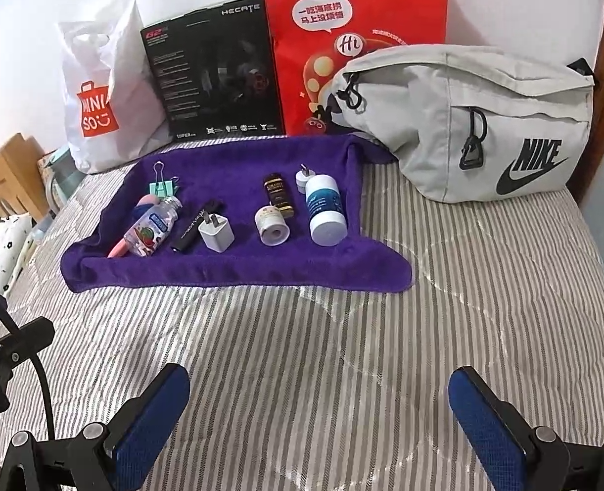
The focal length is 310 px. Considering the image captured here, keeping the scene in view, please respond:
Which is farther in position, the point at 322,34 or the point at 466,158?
the point at 322,34

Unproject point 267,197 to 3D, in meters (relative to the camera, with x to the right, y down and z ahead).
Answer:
(-0.042, -0.058, 0.366)

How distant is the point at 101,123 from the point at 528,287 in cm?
64.5

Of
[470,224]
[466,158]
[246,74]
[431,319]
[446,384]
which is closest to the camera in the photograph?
[446,384]

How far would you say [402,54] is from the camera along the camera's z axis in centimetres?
24.4

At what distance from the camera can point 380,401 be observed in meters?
0.204

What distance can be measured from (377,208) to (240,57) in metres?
0.297

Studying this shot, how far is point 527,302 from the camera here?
238 millimetres

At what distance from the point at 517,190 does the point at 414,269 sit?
0.184 meters

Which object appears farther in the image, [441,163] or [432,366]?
[441,163]

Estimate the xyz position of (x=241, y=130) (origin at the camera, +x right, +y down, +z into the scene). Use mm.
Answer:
(-102, -194, 481)

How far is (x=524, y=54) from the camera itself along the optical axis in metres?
0.267

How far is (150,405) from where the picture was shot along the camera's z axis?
7.5 centimetres

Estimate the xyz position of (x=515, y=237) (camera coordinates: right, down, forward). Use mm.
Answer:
(247, -16, 292)

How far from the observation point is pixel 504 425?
0.059m

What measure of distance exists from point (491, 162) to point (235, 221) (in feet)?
0.969

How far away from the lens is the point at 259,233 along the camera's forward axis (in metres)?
0.299

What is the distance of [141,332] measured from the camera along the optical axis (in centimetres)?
27.0

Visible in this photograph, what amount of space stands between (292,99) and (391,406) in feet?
1.324

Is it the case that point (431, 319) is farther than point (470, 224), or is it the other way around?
point (470, 224)

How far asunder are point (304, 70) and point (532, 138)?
300 mm

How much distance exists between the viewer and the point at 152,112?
0.457m

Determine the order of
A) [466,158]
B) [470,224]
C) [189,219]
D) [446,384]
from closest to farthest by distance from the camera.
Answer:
[446,384]
[466,158]
[470,224]
[189,219]
